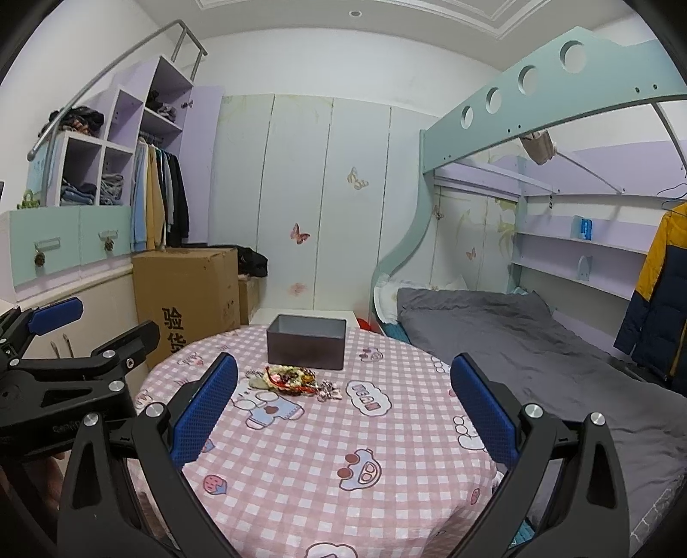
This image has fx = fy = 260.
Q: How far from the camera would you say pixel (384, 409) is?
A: 357 millimeters
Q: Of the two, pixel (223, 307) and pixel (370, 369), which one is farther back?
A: pixel (223, 307)
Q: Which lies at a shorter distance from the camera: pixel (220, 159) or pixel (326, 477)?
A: pixel (326, 477)
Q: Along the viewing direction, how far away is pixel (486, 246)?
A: 1763 millimeters
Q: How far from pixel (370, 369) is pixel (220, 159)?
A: 1636 millimeters
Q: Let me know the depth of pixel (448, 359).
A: 931 millimeters
